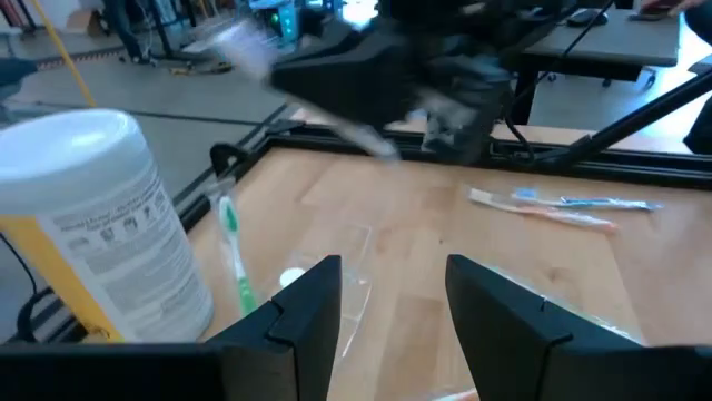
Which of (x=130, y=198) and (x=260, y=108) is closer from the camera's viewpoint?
(x=130, y=198)

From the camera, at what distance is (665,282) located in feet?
1.27

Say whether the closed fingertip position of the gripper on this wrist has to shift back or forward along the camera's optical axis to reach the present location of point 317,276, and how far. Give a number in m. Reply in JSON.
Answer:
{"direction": "back", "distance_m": 0.022}

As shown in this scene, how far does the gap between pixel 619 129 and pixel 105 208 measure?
0.61 m

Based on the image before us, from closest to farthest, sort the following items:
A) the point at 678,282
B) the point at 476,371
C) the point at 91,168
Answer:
the point at 476,371 → the point at 91,168 → the point at 678,282

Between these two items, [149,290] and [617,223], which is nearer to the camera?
[149,290]

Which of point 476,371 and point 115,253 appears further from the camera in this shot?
point 115,253

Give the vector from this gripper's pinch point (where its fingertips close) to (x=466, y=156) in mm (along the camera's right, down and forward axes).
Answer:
(53, -47, 100)

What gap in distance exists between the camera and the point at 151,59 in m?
4.19

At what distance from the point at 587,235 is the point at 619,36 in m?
0.81

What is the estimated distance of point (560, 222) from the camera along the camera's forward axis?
47.4 cm

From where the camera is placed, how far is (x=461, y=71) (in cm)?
19.4

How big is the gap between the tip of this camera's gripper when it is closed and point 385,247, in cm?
34.6

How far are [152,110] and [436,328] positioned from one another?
341.8cm

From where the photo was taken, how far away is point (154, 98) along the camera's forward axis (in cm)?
333.3

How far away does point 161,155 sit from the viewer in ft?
7.95

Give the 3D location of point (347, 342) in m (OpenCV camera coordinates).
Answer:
(-0.011, 0.134, 0.348)

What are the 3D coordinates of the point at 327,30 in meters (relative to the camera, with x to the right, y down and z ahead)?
(-0.021, -0.115, 0.239)

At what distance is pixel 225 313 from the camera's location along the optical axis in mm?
384

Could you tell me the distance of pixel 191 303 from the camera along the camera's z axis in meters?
0.34

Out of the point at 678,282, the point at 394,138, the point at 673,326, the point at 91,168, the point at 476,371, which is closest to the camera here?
the point at 476,371

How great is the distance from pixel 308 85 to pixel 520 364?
18.2 centimetres

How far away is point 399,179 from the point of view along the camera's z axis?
575 millimetres

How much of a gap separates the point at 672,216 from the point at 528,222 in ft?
0.62

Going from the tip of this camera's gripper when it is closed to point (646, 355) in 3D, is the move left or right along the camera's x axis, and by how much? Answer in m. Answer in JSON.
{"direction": "right", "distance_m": 0.022}

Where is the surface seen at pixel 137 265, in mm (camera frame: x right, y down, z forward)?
(-172, 48, 278)

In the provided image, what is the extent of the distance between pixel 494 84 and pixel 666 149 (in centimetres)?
58.6
